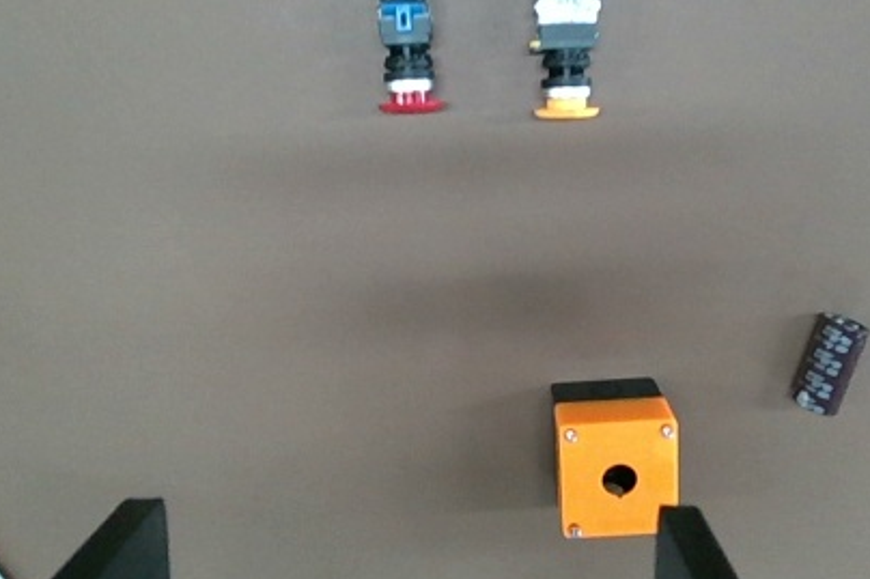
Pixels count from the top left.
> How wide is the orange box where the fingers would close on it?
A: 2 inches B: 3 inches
B
